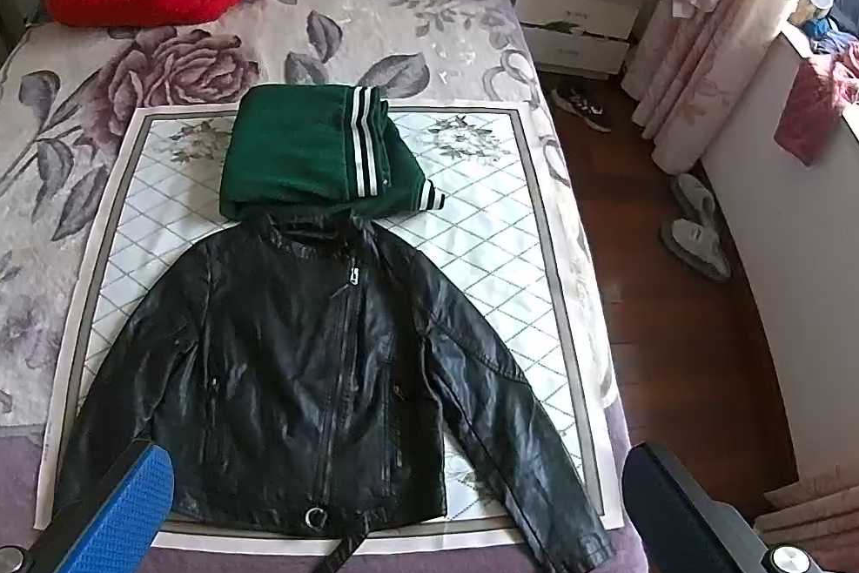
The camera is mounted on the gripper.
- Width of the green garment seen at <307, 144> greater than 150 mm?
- Yes
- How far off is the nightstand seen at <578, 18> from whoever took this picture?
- Approx. 165.8 cm
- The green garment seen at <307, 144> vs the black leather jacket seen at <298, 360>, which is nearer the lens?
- The black leather jacket
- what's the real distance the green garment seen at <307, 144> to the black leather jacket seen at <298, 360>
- Approx. 37.6 cm
